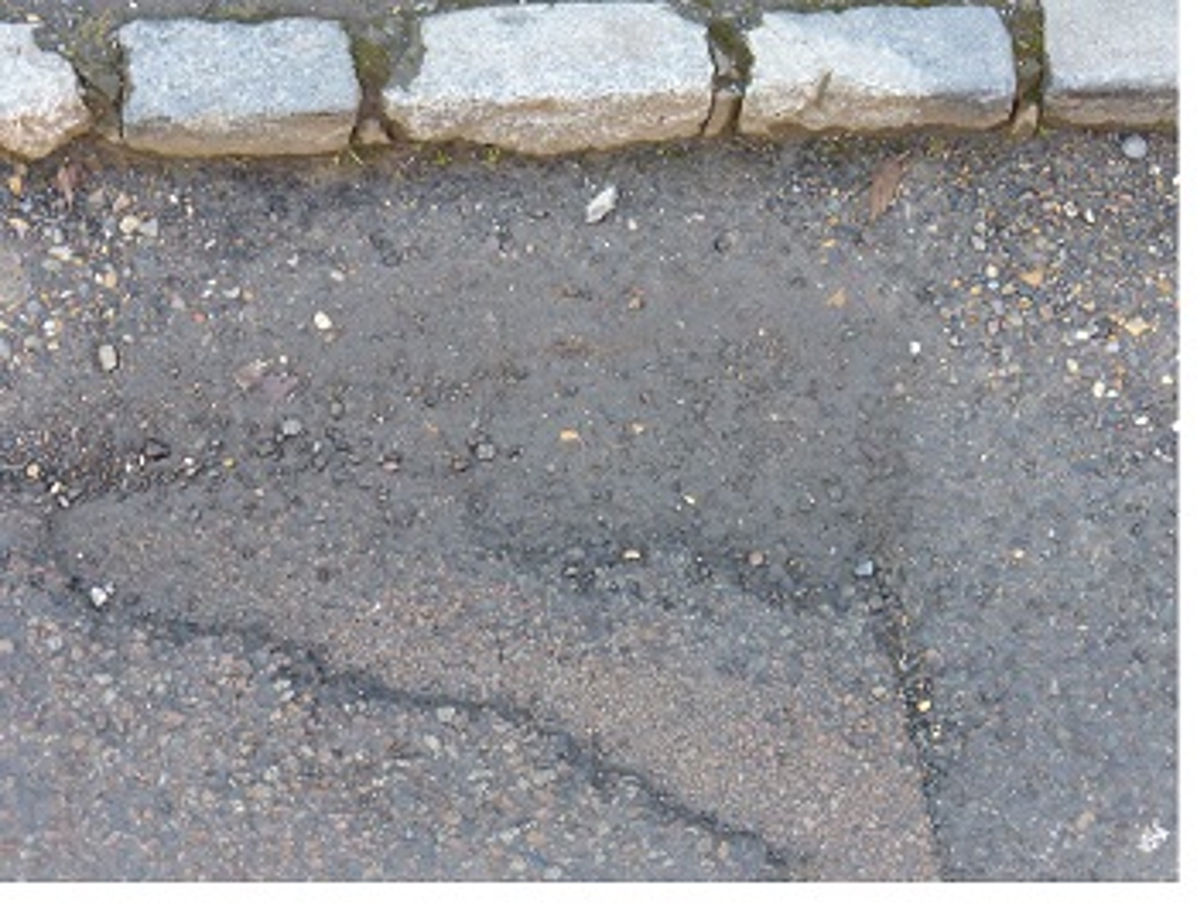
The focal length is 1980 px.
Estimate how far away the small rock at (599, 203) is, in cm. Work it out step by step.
Endpoints: (585, 221), (617, 189)
Actual span ≈ 3.9 cm
Span in pixels = √((617 - 585)² + (221 - 189)²) = 45 px
Distance = focal length × actual span / span in pixels = 1980 × 3.9 / 45 = 171.6 cm
